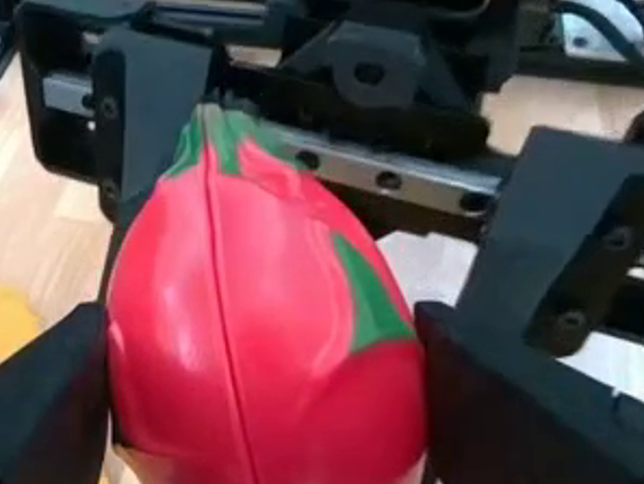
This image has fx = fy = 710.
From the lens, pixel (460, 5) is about 17.1 centimeters away.
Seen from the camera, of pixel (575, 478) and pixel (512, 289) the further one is pixel (512, 289).
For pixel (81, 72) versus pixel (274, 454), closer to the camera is pixel (274, 454).
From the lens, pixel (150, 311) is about 8.8 centimeters away.
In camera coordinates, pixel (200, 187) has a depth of 9.4 centimeters.
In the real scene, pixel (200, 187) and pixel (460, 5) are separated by 10.3 centimeters, point to point.
